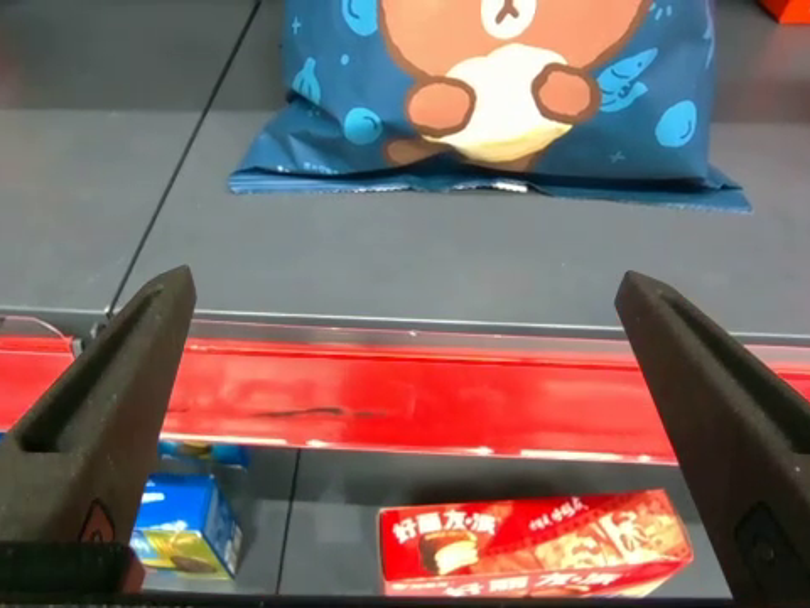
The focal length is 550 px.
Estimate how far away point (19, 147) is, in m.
0.260
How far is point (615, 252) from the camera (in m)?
0.211
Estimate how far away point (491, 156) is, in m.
0.212
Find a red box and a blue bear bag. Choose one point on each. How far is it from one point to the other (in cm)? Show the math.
Red box: pixel (534, 541), depth ≈ 43.1 cm
Blue bear bag: pixel (500, 85), depth ≈ 19.2 cm
Gap across the image ≈ 27.6 cm
Depth gap = 43.1 - 19.2 = 23.9 cm
Total distance = √(gap across the image² + depth gap²) = √(27.6² + 23.9²) = 36.5 cm
